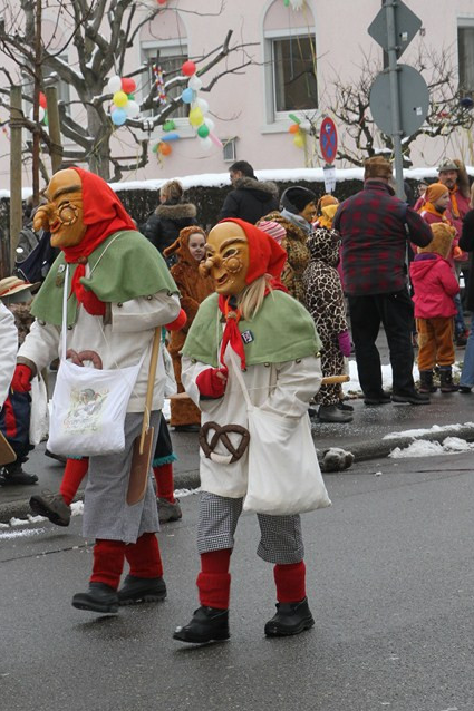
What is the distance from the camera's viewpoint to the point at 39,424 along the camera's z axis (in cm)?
1035

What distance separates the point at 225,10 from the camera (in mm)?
33798

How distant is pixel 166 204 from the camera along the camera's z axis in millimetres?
14762

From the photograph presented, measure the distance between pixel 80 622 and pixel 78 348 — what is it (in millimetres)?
1157

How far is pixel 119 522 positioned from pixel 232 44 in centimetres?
2724

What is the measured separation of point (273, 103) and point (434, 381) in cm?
1867

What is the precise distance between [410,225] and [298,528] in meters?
7.55

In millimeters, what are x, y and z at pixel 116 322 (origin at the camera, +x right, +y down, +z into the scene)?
(-504, -138, 7526)

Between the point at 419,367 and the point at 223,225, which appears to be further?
the point at 419,367

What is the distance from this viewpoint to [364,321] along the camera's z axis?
14.6 m

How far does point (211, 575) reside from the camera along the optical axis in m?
6.94

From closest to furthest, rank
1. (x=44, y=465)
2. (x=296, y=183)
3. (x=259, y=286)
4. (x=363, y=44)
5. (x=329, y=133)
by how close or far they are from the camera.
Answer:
(x=259, y=286), (x=44, y=465), (x=329, y=133), (x=296, y=183), (x=363, y=44)

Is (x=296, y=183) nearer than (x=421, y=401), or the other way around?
(x=421, y=401)

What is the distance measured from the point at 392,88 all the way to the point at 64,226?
8986 millimetres

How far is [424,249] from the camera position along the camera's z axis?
15547 mm

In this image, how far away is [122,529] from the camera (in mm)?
7470

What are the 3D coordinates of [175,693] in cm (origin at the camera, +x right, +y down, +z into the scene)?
(-21, 117, 619)

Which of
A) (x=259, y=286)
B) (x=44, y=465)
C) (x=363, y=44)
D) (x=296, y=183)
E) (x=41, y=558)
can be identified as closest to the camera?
(x=259, y=286)

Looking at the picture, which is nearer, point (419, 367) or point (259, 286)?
point (259, 286)

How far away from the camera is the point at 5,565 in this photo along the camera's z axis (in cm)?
894

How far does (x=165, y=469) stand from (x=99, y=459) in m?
2.01

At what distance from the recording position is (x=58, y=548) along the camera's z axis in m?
9.39

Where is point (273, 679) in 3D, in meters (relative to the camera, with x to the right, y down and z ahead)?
(0.13, 1.14, 6.35)
